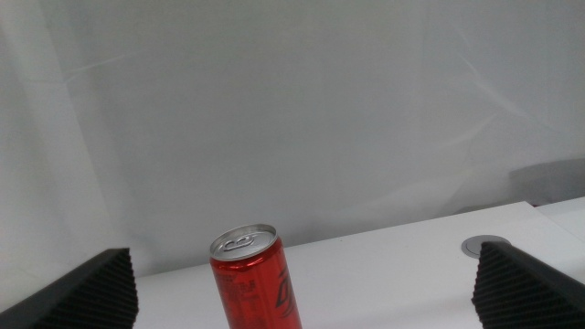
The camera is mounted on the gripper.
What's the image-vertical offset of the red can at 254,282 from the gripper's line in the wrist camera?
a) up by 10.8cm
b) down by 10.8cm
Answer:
b
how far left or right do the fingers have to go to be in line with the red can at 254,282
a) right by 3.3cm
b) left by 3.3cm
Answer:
b
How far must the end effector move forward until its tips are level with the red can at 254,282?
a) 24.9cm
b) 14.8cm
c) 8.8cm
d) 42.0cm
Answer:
b
